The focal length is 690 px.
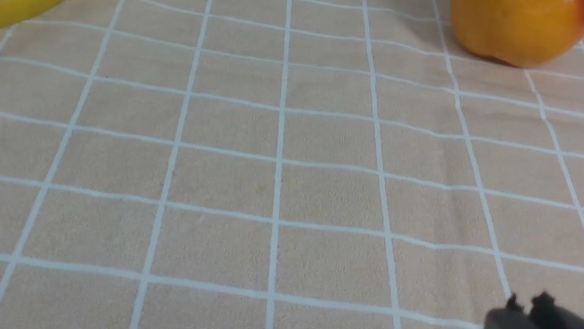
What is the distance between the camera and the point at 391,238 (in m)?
0.30

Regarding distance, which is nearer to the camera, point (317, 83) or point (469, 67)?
point (317, 83)

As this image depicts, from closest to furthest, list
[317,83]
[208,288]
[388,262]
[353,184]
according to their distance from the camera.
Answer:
[208,288], [388,262], [353,184], [317,83]

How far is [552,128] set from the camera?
387 millimetres

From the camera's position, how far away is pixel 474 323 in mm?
274

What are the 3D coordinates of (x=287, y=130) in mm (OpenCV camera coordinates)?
(-2, -17, 343)

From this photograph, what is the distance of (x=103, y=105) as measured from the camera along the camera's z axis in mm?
330

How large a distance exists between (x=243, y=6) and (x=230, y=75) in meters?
0.08

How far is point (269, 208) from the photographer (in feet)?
0.98

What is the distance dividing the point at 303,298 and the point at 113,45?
184 mm

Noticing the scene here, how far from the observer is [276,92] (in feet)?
1.20

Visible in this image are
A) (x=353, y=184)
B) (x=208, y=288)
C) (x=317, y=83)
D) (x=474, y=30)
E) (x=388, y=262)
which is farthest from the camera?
(x=474, y=30)

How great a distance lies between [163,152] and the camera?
12.36 inches

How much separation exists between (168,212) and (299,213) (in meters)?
0.06

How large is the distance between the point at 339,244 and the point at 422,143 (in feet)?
0.29

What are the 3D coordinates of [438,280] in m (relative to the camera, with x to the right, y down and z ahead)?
(0.059, 0.047, 0.287)

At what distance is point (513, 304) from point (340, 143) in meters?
0.11

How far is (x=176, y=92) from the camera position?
1.147ft

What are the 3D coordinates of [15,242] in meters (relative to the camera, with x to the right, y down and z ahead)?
(-0.106, 0.030, 0.259)

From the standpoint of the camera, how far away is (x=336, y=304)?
0.27 meters

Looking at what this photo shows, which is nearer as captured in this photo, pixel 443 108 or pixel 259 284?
pixel 259 284

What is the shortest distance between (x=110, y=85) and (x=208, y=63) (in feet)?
0.19

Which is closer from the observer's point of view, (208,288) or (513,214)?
(208,288)
